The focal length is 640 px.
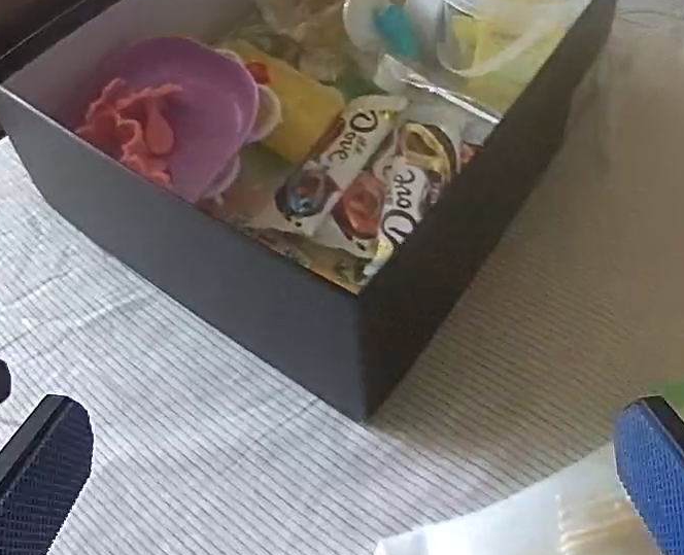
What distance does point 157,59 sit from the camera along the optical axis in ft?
1.268

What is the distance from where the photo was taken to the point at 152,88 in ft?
1.248

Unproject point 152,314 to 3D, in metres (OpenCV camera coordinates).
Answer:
(-0.109, 0.023, 0.355)

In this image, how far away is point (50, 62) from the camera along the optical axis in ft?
1.172

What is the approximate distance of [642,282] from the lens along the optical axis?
34.3 cm

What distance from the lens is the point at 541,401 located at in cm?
30.9

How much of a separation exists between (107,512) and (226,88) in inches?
10.01

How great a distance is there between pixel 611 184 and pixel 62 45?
0.370 m

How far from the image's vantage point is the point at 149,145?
36.7cm

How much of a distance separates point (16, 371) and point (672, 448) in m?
0.344

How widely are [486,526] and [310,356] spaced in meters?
0.111

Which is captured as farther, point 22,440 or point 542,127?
point 542,127

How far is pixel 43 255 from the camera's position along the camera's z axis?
38.4cm

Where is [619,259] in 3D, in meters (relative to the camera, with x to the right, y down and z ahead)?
(0.166, -0.008, 0.355)

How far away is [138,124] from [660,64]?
0.409 metres

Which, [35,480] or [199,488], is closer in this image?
[35,480]

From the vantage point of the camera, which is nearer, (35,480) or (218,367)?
(35,480)

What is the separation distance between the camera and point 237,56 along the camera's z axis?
0.401 m

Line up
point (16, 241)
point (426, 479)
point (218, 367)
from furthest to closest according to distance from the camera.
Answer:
point (16, 241) > point (218, 367) > point (426, 479)

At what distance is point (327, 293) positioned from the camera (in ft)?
0.721

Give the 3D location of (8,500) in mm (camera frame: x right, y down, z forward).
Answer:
(-49, 34, 80)

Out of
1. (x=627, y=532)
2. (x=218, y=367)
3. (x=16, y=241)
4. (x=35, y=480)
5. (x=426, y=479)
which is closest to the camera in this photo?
(x=35, y=480)

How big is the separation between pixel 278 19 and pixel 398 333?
0.835 ft
